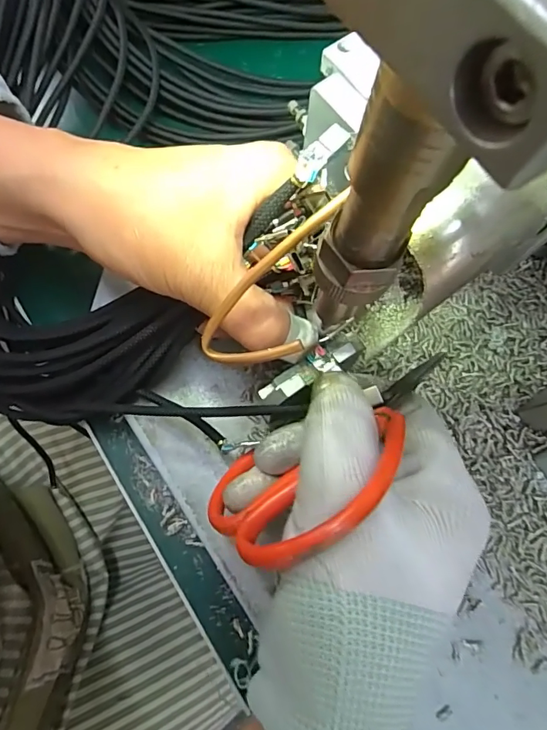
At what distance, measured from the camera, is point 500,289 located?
0.248 m

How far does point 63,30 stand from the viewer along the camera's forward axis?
0.814 feet

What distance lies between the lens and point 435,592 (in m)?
0.137

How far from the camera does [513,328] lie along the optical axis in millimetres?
242

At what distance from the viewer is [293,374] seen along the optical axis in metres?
0.188

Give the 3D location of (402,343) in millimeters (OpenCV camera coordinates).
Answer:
(67, -11, 237)

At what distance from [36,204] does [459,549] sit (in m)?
0.188

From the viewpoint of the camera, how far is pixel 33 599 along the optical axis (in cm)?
32.7

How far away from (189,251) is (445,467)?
119 millimetres

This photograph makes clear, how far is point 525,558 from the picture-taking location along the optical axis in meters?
0.211

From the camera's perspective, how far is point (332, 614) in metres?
0.127

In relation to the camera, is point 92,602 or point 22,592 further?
point 92,602

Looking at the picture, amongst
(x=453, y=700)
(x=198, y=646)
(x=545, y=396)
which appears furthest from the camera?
(x=198, y=646)

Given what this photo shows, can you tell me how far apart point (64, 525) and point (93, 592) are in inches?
2.50

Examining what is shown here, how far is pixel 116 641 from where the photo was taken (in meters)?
0.387

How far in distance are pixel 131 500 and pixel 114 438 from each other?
0.106ft

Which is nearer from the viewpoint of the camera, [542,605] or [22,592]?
[542,605]

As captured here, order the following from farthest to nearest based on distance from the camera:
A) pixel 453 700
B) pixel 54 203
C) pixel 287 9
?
pixel 287 9 → pixel 453 700 → pixel 54 203

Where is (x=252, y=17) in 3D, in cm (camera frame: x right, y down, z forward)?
(-1.4, -22.8, 30.0)

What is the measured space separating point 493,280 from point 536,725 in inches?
8.19

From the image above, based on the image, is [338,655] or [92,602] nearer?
[338,655]

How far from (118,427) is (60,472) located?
0.747 ft

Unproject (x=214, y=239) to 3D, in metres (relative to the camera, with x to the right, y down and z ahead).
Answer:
(-0.021, -0.045, 0.162)
